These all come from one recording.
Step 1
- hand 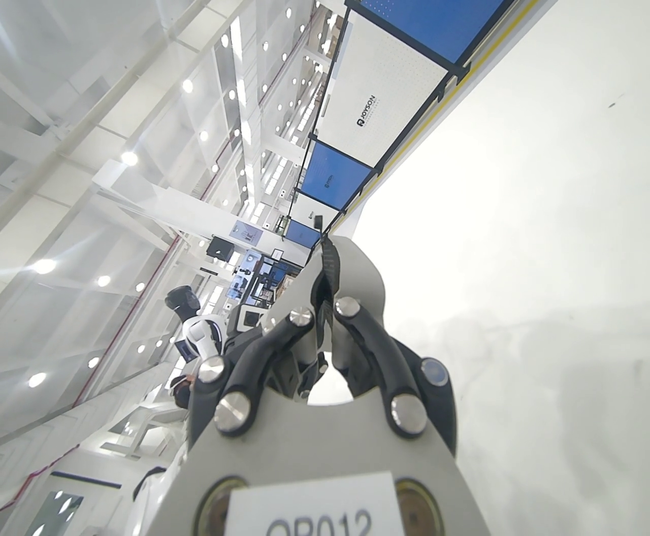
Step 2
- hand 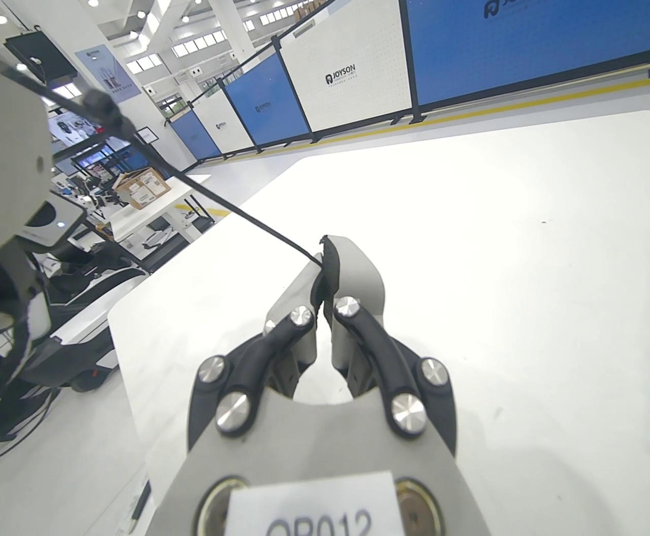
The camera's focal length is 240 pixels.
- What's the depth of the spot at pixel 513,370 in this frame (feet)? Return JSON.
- {"result_ft": 0.5}
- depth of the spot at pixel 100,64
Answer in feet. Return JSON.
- {"result_ft": 9.4}
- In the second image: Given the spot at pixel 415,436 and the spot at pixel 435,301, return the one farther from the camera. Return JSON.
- {"result": "spot at pixel 435,301"}
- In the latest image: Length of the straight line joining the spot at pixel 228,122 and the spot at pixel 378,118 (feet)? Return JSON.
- {"result_ft": 8.1}
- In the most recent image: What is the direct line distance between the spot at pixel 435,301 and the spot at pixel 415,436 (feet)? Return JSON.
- {"result_ft": 0.5}
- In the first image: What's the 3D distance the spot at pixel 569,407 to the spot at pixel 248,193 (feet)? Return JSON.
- {"result_ft": 23.4}
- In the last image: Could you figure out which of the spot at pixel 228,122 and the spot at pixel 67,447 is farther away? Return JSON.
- {"result": "spot at pixel 228,122"}
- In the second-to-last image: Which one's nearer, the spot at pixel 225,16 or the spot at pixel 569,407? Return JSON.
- {"result": "spot at pixel 569,407"}
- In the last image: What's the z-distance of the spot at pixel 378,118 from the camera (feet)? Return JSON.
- {"result_ft": 7.8}
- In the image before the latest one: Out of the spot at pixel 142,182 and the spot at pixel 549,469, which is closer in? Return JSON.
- {"result": "spot at pixel 549,469"}
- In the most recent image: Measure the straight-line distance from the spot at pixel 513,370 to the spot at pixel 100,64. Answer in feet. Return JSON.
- {"result_ft": 15.8}
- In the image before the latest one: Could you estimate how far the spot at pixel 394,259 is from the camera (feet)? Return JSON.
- {"result_ft": 1.3}
